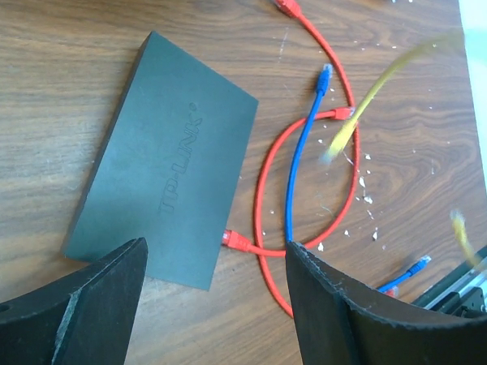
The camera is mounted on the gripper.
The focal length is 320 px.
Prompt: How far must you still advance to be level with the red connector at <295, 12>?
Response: 27.5 centimetres

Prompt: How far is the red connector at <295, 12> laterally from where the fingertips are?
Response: 7.5 centimetres to the right

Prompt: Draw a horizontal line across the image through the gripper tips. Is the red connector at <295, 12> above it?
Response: yes

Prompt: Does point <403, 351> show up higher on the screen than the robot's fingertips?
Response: no

